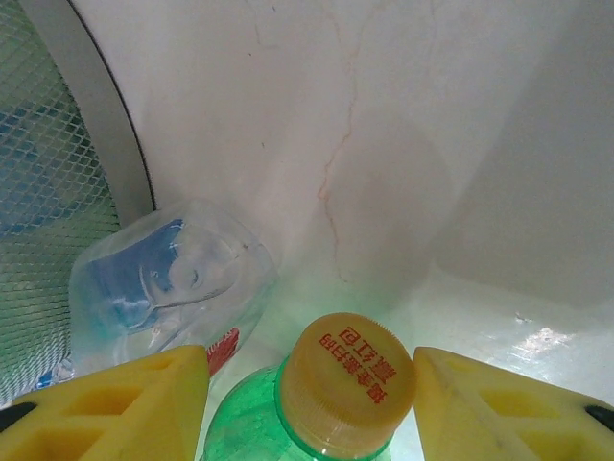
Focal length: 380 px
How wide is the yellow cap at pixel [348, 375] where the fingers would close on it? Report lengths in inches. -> Just about 1.1 in.
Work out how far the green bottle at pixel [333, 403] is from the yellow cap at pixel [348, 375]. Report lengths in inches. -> That's roughly 0.3 in.
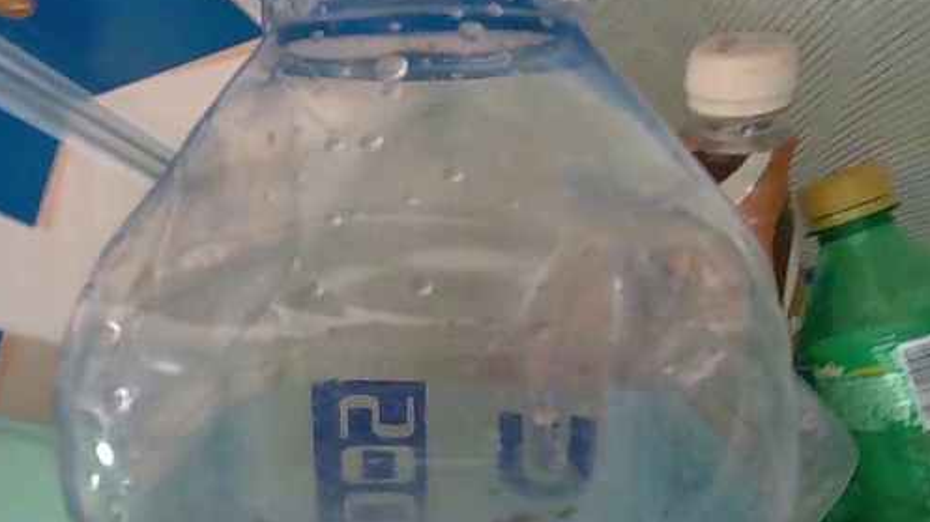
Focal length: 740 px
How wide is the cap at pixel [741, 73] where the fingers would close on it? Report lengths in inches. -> Just about 1.3 in.
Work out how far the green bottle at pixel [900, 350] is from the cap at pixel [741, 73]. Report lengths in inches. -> That's roughly 4.4 in.
